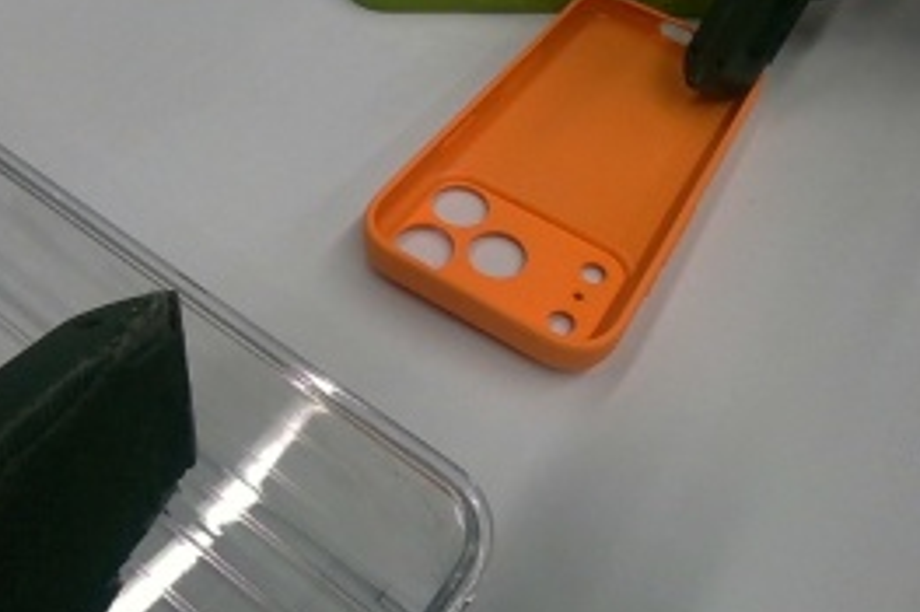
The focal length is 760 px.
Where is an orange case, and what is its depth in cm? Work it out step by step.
Position in the image: (526, 222)
Opposite edges: (463, 108), (681, 235)
Size in pixels = √((681 - 463)² + (235 - 108)²) = 252 px
Physical size ≈ 7.8 cm
Depth = focal length × physical size / size in pixels = 760 × 7.8 / 252 = 23.5 cm
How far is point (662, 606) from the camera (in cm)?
16.6
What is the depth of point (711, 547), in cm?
17.6
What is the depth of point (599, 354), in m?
0.196
